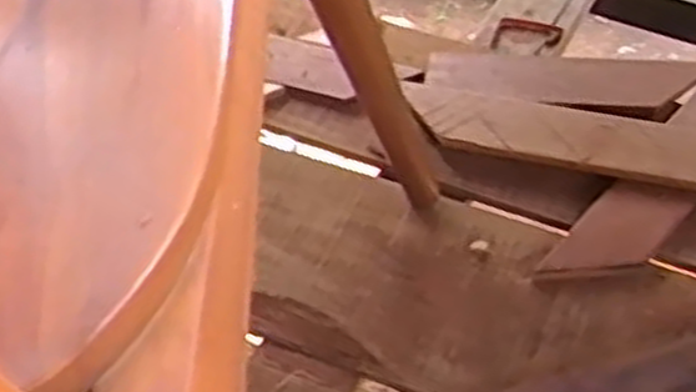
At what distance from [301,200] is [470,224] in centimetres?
15.5

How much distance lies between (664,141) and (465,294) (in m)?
0.239

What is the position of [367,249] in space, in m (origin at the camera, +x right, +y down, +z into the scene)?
(0.017, 0.046, 0.861)

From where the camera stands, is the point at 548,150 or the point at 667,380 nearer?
the point at 667,380

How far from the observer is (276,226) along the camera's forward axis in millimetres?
881

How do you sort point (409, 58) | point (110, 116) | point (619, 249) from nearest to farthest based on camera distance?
point (110, 116) → point (619, 249) → point (409, 58)

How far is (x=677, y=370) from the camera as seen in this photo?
29.80 inches

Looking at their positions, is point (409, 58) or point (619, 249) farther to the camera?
point (409, 58)

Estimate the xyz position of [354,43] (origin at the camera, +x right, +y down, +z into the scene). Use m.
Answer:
(0.006, -0.124, 0.796)

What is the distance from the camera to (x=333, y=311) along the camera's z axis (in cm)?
81.6

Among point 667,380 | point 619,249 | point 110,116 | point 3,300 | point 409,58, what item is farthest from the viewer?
point 409,58

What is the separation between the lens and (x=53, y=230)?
336 mm

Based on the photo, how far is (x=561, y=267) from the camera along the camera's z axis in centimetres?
83.5

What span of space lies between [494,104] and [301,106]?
189 millimetres

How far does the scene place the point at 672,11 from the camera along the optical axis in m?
1.072

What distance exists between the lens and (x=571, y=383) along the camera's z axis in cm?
76.6

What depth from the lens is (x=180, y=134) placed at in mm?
367

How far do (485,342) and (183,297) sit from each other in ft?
1.659

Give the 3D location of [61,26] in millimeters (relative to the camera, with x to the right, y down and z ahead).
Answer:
(-121, -71, 410)

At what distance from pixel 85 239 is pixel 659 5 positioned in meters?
0.894

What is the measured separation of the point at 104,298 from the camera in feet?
1.033

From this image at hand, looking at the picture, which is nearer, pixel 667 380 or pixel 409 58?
pixel 667 380

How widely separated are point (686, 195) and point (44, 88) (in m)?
0.631
